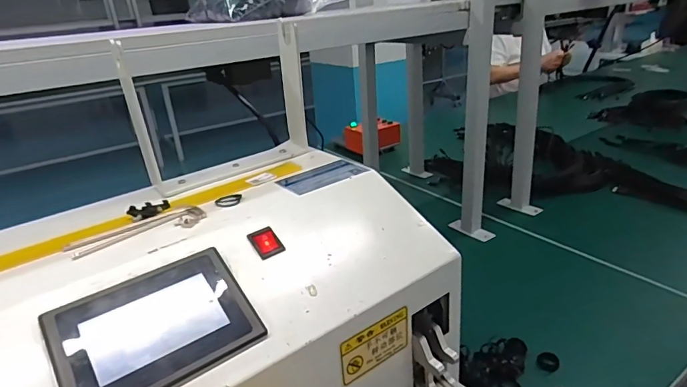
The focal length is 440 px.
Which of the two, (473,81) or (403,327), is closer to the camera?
(403,327)

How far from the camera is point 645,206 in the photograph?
3.118ft

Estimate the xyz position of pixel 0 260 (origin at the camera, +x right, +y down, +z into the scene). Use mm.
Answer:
(-307, 60, 397)

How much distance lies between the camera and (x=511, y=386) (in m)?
0.578

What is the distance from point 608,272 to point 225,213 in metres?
0.700

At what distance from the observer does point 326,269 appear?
412 millimetres

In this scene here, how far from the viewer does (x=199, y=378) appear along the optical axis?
1.050ft

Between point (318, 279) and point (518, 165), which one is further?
point (518, 165)

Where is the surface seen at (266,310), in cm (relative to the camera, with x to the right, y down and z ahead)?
(-6.4, 9.8, 37.1)

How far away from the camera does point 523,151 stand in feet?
3.094

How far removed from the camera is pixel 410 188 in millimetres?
1140

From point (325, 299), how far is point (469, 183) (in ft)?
1.884

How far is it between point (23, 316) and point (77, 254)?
0.073 metres

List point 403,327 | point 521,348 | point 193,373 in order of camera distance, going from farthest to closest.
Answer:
1. point 521,348
2. point 403,327
3. point 193,373

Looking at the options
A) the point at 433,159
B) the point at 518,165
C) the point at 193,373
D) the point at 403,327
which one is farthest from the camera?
the point at 433,159

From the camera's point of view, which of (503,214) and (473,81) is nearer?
(473,81)

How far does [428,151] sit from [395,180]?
6.94 inches

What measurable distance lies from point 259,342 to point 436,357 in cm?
18.6

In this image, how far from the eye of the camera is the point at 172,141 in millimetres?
945

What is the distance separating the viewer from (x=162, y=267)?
375 mm

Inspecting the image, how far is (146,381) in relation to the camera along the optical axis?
0.312 meters

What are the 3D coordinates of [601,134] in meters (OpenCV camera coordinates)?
(0.801, -0.183, 1.375)

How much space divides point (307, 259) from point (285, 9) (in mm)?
464
